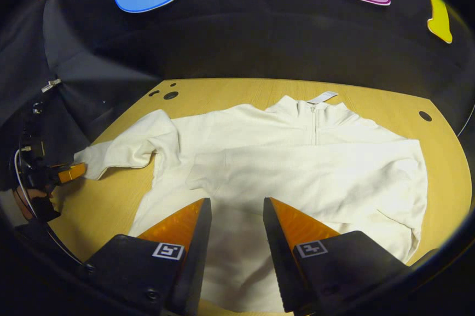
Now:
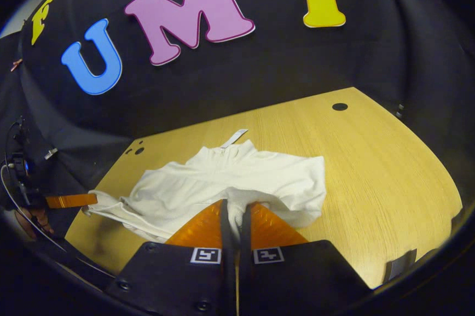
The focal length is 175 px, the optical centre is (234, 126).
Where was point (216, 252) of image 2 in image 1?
on the gripper
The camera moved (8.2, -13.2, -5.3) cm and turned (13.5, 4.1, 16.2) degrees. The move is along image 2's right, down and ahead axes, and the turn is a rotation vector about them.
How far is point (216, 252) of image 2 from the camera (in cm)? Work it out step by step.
Match in image 1: it moves with the camera, so can't triangulate
Depth: about 6.3 cm
